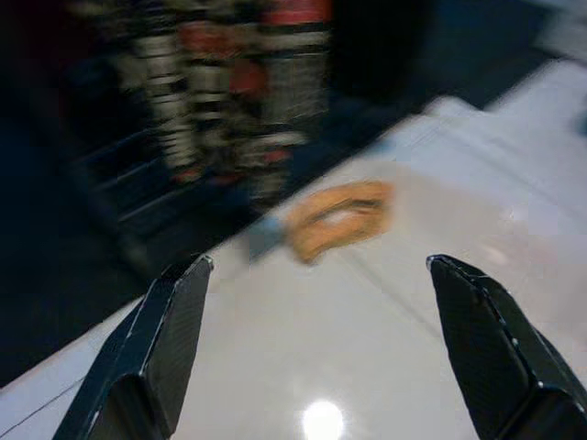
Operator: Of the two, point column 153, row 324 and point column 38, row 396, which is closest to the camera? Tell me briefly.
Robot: Should be point column 153, row 324.
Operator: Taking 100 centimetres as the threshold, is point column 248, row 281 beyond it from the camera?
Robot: no
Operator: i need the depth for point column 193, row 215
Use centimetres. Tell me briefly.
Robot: About 93.7 centimetres.
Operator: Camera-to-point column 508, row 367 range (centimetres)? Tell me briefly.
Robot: 7.3 centimetres, roughly.
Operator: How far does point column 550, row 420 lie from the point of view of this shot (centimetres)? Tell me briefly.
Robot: 6.6 centimetres, roughly.
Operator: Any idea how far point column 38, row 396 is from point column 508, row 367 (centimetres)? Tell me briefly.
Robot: Close to 84.6 centimetres.
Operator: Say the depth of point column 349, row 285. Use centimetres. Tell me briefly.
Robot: Maybe 87.6 centimetres.
